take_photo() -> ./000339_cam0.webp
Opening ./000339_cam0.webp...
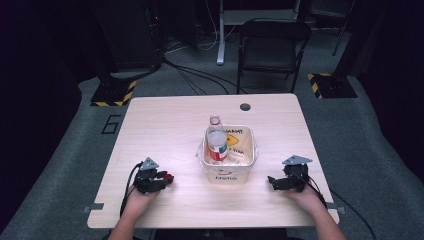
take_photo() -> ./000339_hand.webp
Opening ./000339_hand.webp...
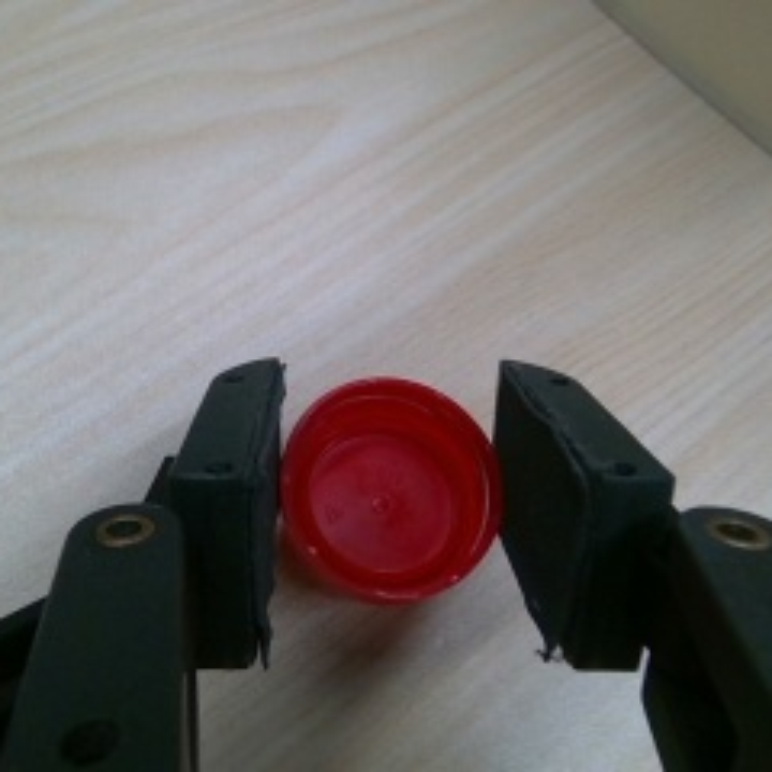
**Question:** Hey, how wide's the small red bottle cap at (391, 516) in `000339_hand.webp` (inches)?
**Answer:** 1 inch

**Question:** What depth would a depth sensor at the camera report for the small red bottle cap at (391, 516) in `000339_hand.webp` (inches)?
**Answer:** 4 inches

